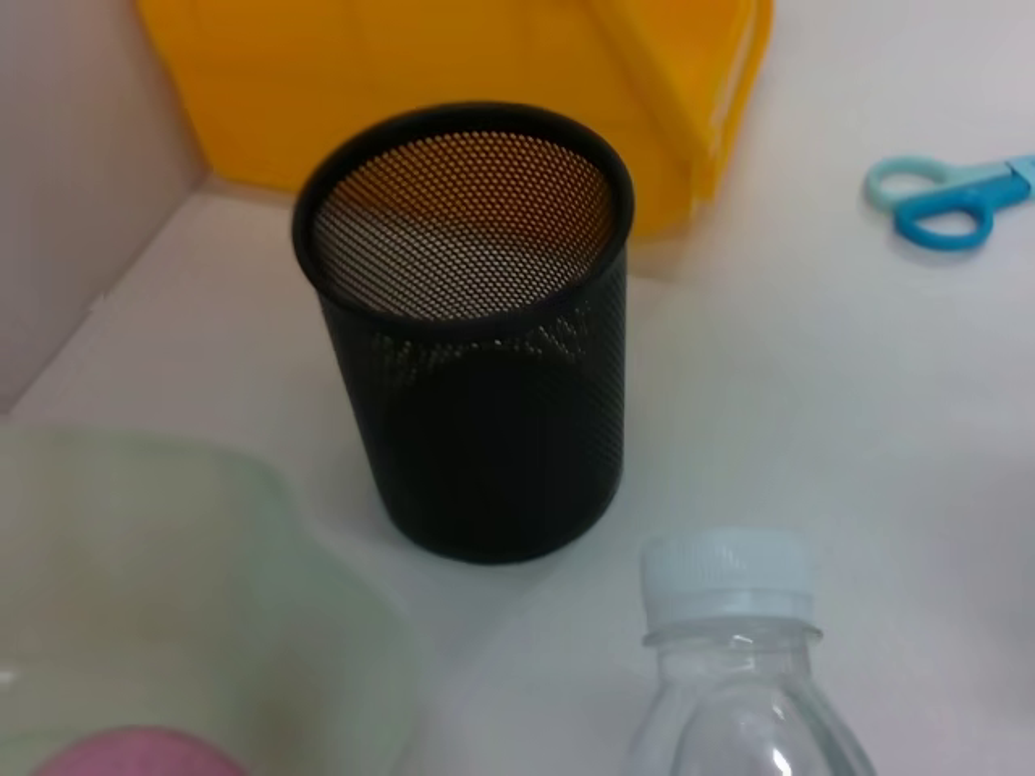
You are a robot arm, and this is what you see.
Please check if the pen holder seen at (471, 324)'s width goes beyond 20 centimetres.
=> no
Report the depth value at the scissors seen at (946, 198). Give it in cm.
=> 36.6 centimetres
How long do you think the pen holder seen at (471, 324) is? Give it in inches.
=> 5.0 inches
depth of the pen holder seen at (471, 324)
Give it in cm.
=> 21.2 centimetres
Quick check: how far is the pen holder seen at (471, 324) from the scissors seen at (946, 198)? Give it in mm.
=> 236 millimetres
